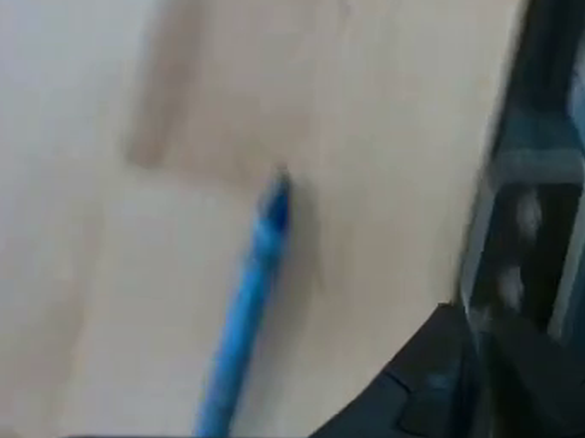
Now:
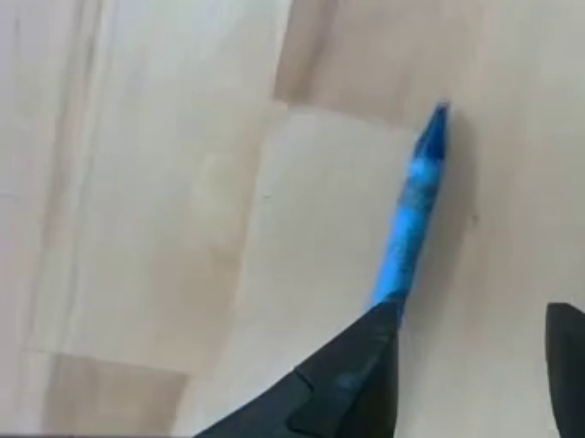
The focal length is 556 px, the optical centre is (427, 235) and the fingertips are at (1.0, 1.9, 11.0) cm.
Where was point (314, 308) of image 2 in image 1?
[158, 364]
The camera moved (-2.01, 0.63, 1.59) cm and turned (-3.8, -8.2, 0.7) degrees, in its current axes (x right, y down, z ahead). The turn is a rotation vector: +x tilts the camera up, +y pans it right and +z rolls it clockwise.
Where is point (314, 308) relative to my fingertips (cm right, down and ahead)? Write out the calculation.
Match in image 1: (158, 364)
Lens distortion: small
Without the rotation = (158, 364) rotated by (3.8, 8.2, -0.7) degrees = (254, 322)
Shift in x = 254 - 314 = -60 px
Pixels from centre = 254 - 427 = -173 px
Depth = (focal length × move right - pixels from centre × move ahead) / shift = (556 × (-2.01) - (-173) × 1.59) / (-60) = (-1117.56 - (-275.07)) / (-60) = -842.49 / (-60) = 14.0 cm
Right of the camera = (x - centre x) × depth / focal length = (314 - 427) × 14.0 / 556 = -2.8 cm
Down from the camera = (y - centre y) × depth / focal length = (308 - 235) × 14.0 / 556 = 1.8 cm
From the fingertips = (right, down, depth) - fingertips = (-2.8, 1.8, 14.0) - (1.0, 1.9, 11.0) = (-3.8, -0.1, 3.0) cm
Would the fingertips close on that exact spot? no
